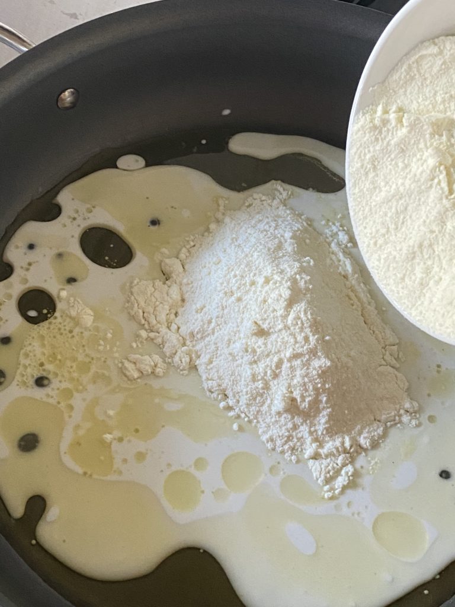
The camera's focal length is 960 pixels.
which one closer to camera, the surface at 341,113 or the powder clumps near 279,335?
the powder clumps near 279,335

Work out how far the surface at 45,236 is from the camera's viewpoint.
469 mm

the depth at the surface at 300,351?
425 mm

Where along the depth axis is the surface at 64,318, counting from the camera?
450 mm

How far is it from the surface at 64,318 over to the powder clumps near 279,335?
102 mm

